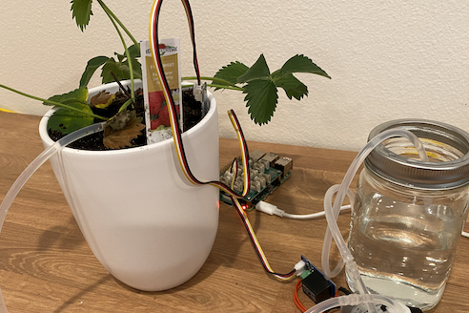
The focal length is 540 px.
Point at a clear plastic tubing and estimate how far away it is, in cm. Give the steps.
Pixel: (336, 209)
Edges: (331, 278), (384, 131)
Apparent size = sqrt((384 - 331)^2 + (278 - 131)^2) = 156 px
Real size: about 11.7 cm
Depth = focal length * real size / apparent size = 540 * 11.7 / 156 = 40.5 cm
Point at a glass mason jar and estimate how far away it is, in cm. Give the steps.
Pixel: (412, 211)
Edges: (393, 297), (433, 121)
Apparent size = sqrt((433 - 393)^2 + (297 - 121)^2) = 180 px
Real size: about 14.2 cm
Depth = focal length * real size / apparent size = 540 * 14.2 / 180 = 42.6 cm
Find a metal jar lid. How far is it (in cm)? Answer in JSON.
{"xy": [429, 169], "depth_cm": 35.2}
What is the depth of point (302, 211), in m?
0.54
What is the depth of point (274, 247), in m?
0.50
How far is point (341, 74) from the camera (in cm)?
60.4
